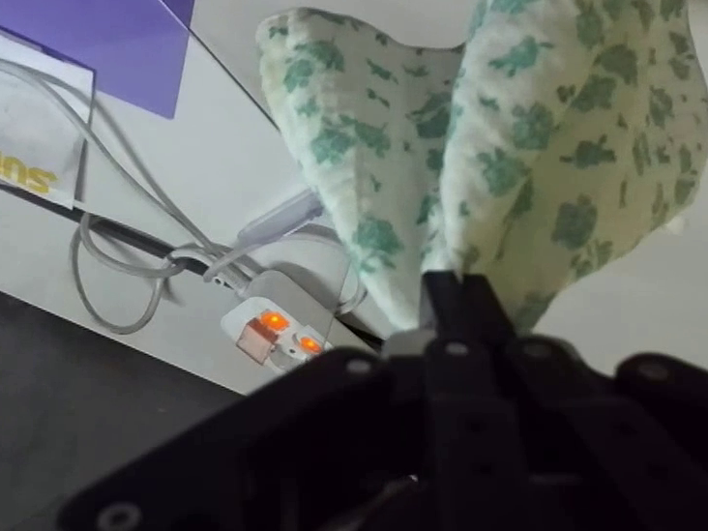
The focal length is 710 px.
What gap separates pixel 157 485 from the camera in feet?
0.301

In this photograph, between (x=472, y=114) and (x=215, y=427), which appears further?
(x=472, y=114)

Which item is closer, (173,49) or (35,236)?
(173,49)

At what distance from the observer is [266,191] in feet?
2.030

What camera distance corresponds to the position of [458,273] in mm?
166

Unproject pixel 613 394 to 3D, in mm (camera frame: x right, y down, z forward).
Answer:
(43, 21, 120)

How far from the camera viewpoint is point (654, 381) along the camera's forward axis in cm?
12.0

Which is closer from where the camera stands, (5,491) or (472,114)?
(472,114)

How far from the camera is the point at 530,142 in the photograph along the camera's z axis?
17.2 cm

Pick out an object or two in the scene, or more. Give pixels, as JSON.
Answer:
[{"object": "cloth", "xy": [568, 102]}]

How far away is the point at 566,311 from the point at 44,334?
1.878 ft

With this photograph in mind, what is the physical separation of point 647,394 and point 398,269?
0.073 m

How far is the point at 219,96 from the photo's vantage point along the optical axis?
1.864ft

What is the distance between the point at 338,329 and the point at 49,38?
360 millimetres

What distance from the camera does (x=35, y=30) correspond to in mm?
567

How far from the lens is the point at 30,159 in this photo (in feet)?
2.106

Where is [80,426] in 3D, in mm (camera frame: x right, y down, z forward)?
(-292, 171, 754)

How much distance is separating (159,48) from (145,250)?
8.49 inches
